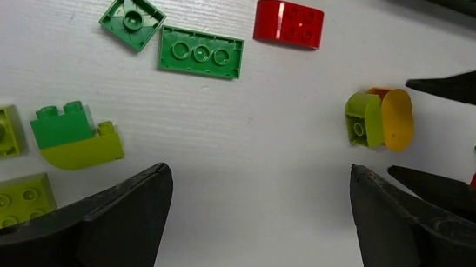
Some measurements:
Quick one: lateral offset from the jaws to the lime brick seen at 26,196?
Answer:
161 mm left
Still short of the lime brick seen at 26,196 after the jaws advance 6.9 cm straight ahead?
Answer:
No
